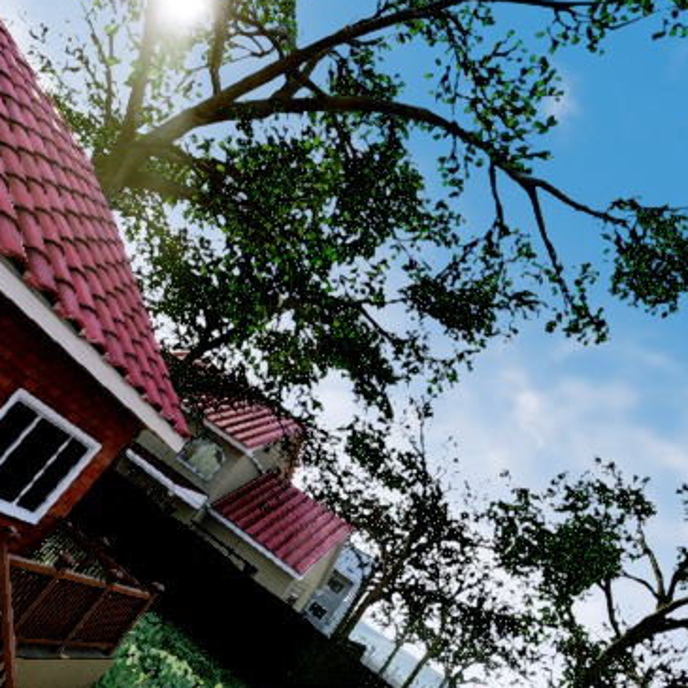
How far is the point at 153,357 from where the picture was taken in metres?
8.95

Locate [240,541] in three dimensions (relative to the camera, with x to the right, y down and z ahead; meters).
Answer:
(-4.68, 8.95, 25.80)

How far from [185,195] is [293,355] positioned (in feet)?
20.4

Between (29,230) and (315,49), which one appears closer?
(29,230)

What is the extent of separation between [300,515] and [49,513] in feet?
68.6

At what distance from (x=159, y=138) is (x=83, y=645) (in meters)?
16.0

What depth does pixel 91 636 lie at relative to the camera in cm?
677

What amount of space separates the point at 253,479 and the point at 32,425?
22.8m

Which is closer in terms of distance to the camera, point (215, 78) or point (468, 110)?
point (468, 110)

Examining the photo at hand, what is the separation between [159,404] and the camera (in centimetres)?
794

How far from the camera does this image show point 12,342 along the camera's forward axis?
636 centimetres

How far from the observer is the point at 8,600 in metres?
4.47

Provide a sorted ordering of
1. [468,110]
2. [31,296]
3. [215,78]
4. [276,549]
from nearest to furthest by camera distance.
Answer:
1. [31,296]
2. [468,110]
3. [215,78]
4. [276,549]

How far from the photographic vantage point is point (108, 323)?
23.7ft

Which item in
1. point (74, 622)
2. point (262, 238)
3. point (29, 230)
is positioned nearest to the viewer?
point (29, 230)

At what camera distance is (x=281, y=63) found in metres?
19.9

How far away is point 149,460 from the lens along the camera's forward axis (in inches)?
962

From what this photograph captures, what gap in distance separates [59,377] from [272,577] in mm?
20256

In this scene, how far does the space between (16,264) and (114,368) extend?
1909 millimetres

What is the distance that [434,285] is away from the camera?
1638cm

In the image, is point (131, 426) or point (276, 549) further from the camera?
point (276, 549)

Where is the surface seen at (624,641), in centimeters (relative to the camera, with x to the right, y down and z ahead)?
(812, 870, 1688)

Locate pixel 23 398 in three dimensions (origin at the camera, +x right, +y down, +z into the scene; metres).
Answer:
(-3.74, 0.66, 6.80)
